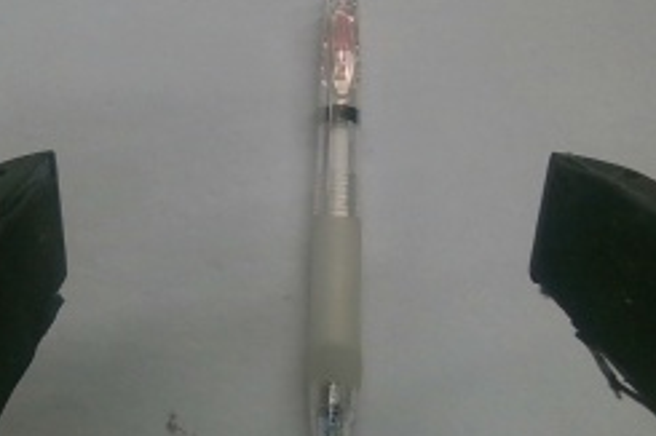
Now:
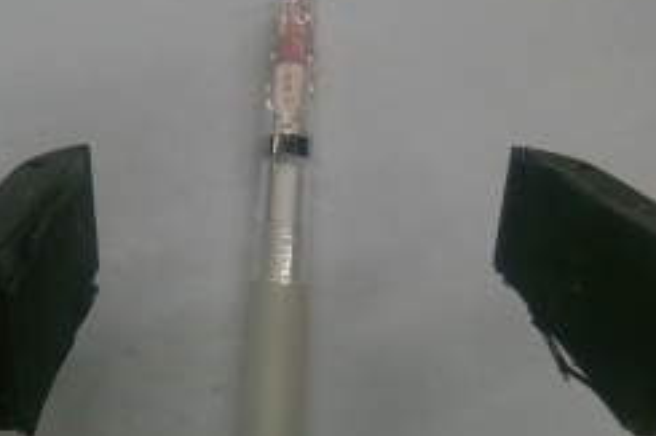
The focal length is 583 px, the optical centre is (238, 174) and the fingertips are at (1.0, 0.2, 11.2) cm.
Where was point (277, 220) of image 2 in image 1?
[335, 172]
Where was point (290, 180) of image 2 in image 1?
[344, 141]
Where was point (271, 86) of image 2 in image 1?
[325, 68]
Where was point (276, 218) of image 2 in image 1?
[334, 170]
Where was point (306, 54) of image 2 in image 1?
[355, 44]
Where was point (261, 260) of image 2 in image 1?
[320, 203]
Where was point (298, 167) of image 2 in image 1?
[350, 132]
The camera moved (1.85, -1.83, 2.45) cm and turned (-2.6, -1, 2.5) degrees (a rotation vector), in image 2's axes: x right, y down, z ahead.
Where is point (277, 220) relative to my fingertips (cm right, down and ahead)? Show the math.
In image 1: (335, 172)
Lens distortion: small
Without the rotation = (335, 172) rotated by (2.6, 1, -2.5) degrees = (345, 141)
Disparity in y = 141 - 220 = -79 px
Pixels from centre = 141 - 174 = -33 px
Depth = (focal length · move down - pixels from centre · move ahead) / disparity = (583 · (-1.83) - (-33) · 2.45) / (-79) = (-1066.89 - (-80.85)) / (-79) = -986.04 / (-79) = 12.5 cm
Right of the camera = (x - centre x) · depth / focal length = (277 - 238) · 12.5 / 583 = 0.8 cm
Down from the camera = (y - centre y) · depth / focal length = (220 - 174) · 12.5 / 583 = 1.0 cm
Offset = (right, down, depth) - fingertips = (0.8, 1.0, 12.5) - (1.0, 0.2, 11.2) = (-0.2, 0.8, 1.3) cm
If I closed now, would that point be between the fingertips? maybe
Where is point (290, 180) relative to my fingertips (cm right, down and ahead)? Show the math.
In image 1: (344, 141)
Lens distortion: small
Without the rotation = (344, 141) rotated by (2.6, 1, -2.5) degrees = (353, 109)
Disparity in y = 109 - 180 = -71 px
Pixels from centre = 109 - 174 = -65 px
Depth = (focal length · move down - pixels from centre · move ahead) / disparity = (583 · (-1.83) - (-65) · 2.45) / (-71) = (-1066.89 - (-159.25)) / (-71) = -907.64 / (-71) = 12.8 cm
Right of the camera = (x - centre x) · depth / focal length = (290 - 238) · 12.8 / 583 = 1.1 cm
Down from the camera = (y - centre y) · depth / focal length = (180 - 174) · 12.8 / 583 = 0.1 cm
Offset = (right, down, depth) - fingertips = (1.1, 0.1, 12.8) - (1.0, 0.2, 11.2) = (0.1, -0.1, 1.6) cm
If I closed now, would that point be between the fingertips? no
